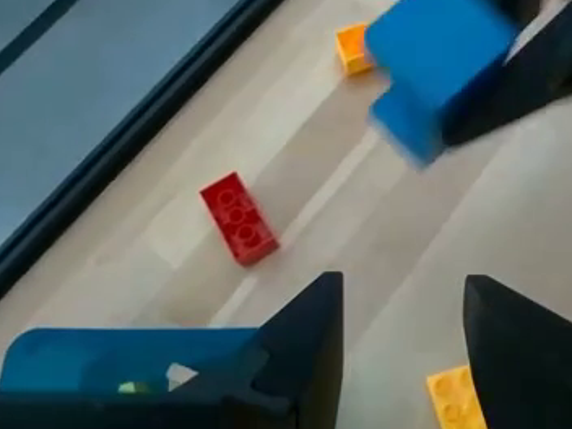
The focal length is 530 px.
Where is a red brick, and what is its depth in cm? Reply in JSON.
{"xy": [239, 220], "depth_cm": 38.5}
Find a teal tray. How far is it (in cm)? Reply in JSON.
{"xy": [127, 358], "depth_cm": 34.9}
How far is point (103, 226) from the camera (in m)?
0.418
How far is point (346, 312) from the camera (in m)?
0.374
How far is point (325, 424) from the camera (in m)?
0.082
